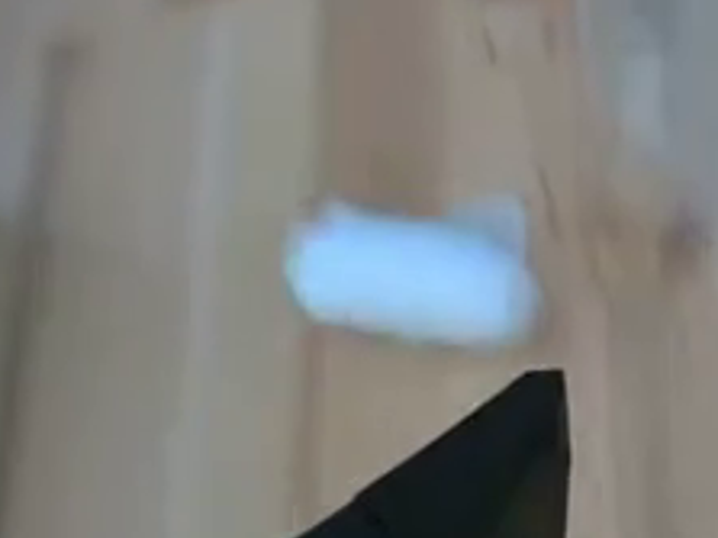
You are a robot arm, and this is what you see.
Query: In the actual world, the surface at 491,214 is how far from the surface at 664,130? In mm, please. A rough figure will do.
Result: 63
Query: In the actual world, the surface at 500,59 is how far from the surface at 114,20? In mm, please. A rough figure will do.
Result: 167
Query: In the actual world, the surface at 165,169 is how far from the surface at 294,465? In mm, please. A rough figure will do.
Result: 126
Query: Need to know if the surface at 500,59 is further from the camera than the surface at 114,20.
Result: no
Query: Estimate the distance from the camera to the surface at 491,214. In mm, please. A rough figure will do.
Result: 342
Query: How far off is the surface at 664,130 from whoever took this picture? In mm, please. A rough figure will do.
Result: 324
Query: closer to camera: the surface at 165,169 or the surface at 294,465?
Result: surface at 294,465
